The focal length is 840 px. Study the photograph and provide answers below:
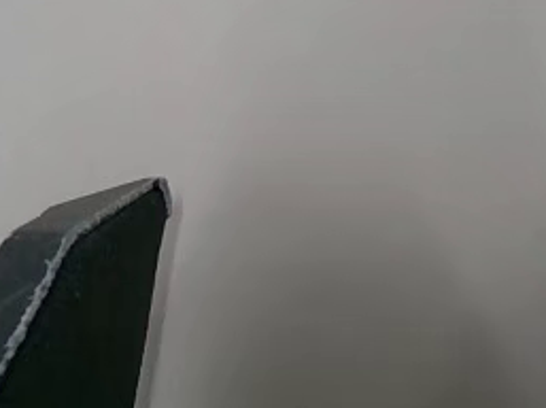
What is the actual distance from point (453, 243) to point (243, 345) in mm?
29

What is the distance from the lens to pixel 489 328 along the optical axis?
0.100 metres

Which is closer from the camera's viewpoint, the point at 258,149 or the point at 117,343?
the point at 117,343

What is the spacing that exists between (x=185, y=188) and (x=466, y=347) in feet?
0.143

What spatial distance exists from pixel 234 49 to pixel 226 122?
0.015 meters

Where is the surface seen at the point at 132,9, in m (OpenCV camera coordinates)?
(-0.023, -0.032, 0.140)

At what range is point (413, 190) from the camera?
111mm

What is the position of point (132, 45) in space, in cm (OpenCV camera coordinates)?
(-2.2, -2.5, 13.5)

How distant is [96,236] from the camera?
82 millimetres

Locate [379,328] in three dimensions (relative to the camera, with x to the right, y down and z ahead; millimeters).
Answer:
(13, 15, 102)

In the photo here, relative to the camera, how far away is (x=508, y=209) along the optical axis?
107 millimetres

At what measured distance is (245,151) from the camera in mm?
119

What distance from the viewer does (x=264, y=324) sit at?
104mm

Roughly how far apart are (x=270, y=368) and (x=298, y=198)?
0.024 m

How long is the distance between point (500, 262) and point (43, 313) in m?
0.057

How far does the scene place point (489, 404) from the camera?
0.312ft

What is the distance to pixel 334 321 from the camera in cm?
10.3

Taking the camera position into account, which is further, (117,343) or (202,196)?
(202,196)

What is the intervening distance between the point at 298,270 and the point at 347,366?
0.014m

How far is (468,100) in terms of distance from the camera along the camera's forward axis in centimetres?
11.8
